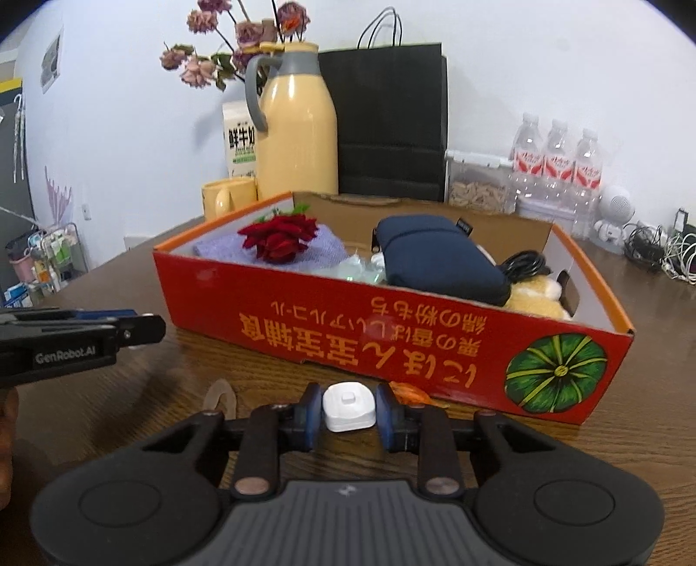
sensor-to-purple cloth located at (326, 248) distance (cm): 28.9
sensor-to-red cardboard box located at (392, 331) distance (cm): 17.0
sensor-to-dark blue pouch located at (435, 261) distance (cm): 17.8
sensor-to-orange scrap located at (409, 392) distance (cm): 18.0
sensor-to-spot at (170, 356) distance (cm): 22.1
